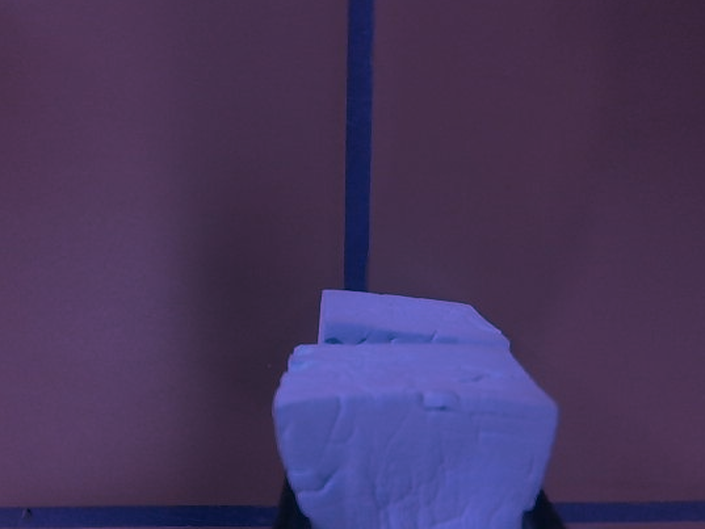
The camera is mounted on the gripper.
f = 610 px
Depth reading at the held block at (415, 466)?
143 mm.

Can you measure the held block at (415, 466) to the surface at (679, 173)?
173 mm.

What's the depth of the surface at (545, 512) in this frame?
139 mm.

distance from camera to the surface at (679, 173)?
241 mm.

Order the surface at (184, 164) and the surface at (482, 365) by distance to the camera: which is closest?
The surface at (482, 365).

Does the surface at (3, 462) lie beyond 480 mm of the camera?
No.

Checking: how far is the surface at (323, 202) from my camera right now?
241 mm.

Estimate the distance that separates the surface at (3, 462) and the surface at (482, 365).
211 mm.

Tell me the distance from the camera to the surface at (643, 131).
239 mm.

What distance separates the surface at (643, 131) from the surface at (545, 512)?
164 mm.

